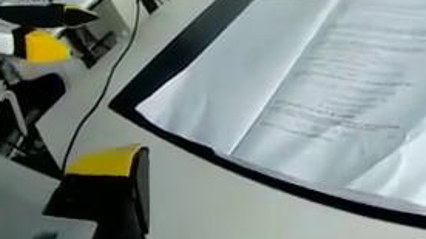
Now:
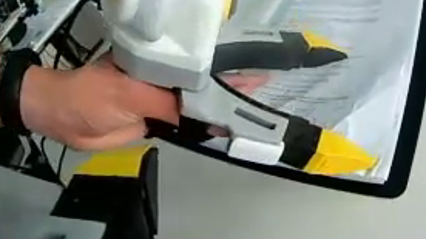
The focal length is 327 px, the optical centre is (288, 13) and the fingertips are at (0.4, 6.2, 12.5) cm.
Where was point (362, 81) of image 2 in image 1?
[412, 111]
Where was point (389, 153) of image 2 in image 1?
out of view
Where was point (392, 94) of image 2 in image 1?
out of view
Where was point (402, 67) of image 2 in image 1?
out of view
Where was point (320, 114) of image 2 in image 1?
[369, 142]
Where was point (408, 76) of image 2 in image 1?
out of view
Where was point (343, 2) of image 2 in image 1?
[389, 29]
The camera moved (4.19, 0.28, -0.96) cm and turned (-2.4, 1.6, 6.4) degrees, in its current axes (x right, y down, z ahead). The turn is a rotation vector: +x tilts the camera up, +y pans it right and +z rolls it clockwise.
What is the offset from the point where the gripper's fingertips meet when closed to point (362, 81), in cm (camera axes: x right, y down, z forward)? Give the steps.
In image 1: (412, 111)
Lens distortion: too large to triangulate
Depth ~ 26.3 cm
Right of the camera ~ 6.2 cm
Down from the camera ~ 5.7 cm
From the fingertips = (right, down, depth) - fingertips = (6.2, 5.7, 26.3) - (0.4, 6.2, 12.5) = (5.8, -0.5, 13.8) cm
Between the fingers? no
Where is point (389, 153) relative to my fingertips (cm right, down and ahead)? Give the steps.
In image 1: out of view, so can't triangulate
Depth ~ 20.4 cm
Right of the camera ~ 7.0 cm
Down from the camera ~ 9.7 cm
From the fingertips = (right, down, depth) - fingertips = (7.0, 9.7, 20.4) - (0.4, 6.2, 12.5) = (6.6, 3.5, 7.9) cm
Between the fingers? no
